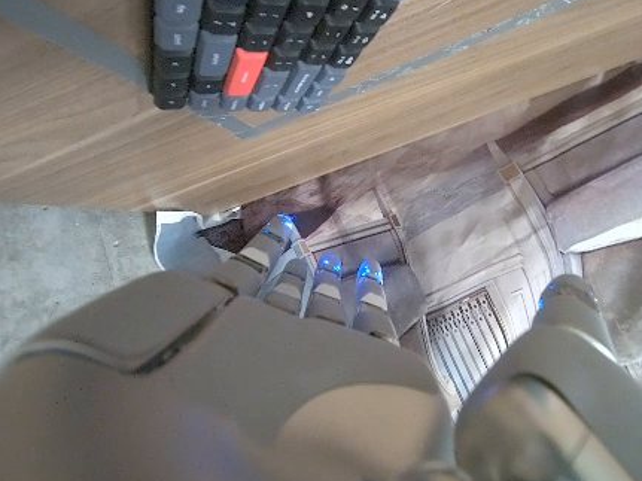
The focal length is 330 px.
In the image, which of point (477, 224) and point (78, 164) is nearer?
point (78, 164)

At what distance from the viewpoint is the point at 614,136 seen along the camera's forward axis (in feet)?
1.366

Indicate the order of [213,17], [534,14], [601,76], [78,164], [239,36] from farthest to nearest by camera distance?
[601,76] > [78,164] > [534,14] > [239,36] > [213,17]

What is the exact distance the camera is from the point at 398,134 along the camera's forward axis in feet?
1.519

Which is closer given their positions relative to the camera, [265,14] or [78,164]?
[265,14]

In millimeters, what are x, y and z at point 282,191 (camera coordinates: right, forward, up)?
(-63, 588, 79)

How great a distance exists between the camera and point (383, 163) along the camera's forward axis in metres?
0.536

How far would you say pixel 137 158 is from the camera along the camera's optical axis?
1.062ft

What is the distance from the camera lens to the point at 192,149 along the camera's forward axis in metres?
0.335

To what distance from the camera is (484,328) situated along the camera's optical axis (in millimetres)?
450

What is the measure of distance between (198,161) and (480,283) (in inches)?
15.28

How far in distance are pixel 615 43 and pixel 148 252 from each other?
2.124 feet

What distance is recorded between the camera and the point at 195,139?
31.4 centimetres

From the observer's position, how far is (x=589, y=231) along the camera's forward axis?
431 mm

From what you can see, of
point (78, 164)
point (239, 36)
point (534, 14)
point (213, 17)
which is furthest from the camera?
point (78, 164)

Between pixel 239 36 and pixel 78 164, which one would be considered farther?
pixel 78 164

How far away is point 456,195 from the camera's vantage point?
47.9 centimetres

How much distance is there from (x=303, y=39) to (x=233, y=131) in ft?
0.505

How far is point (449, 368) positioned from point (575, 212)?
27.0cm

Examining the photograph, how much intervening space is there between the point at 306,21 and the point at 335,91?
0.126 meters

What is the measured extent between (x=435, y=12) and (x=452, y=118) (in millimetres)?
262

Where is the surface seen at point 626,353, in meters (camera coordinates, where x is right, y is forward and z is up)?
(0.438, 0.427, -0.150)

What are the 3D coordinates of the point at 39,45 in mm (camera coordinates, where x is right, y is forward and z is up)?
(-132, 177, 86)
